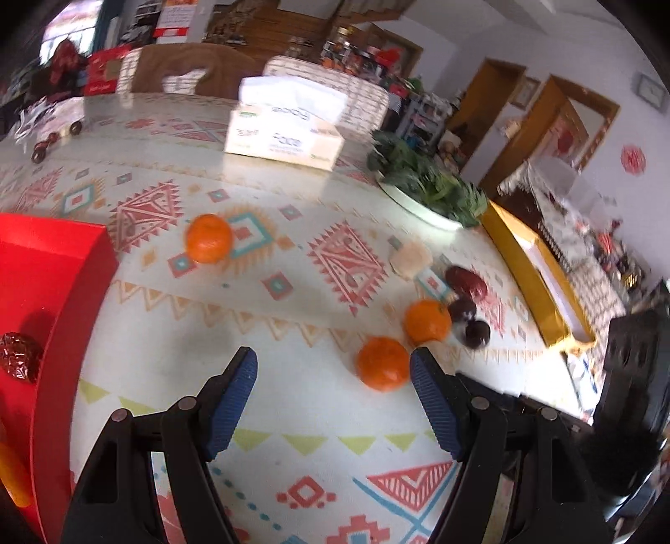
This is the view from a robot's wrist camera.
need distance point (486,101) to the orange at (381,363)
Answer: 385.8 cm
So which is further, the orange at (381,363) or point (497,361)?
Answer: point (497,361)
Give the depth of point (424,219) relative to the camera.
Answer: 32.5 cm
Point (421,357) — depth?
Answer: 10.2 cm
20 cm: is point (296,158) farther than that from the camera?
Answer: yes
